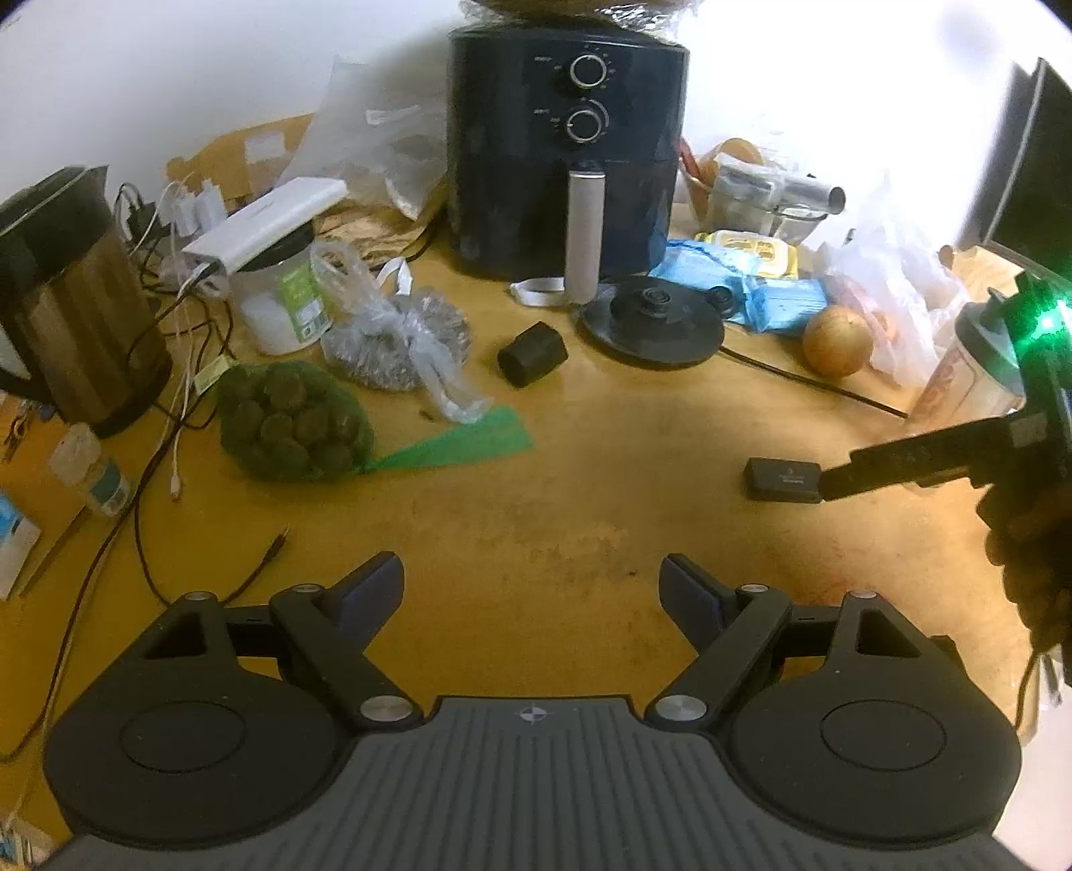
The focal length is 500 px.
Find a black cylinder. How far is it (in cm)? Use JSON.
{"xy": [533, 354], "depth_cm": 38.3}
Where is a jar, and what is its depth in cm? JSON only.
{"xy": [285, 302], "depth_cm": 38.7}
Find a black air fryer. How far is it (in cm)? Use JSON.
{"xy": [568, 158], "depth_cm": 38.7}
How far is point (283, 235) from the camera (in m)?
0.35
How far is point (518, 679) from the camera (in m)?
0.26
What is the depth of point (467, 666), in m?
0.26
